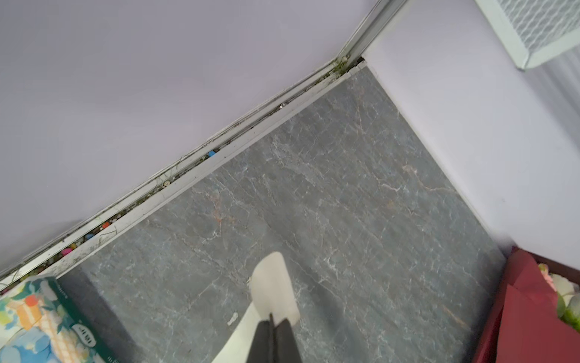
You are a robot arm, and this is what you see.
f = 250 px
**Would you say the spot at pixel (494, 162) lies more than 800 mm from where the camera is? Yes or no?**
No

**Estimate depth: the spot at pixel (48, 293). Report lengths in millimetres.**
225 mm

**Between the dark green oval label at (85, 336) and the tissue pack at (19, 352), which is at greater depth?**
The dark green oval label

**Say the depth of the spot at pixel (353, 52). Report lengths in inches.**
21.5 in

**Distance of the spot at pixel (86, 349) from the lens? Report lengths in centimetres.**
22.4 cm

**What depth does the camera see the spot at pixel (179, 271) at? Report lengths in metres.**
0.311 m

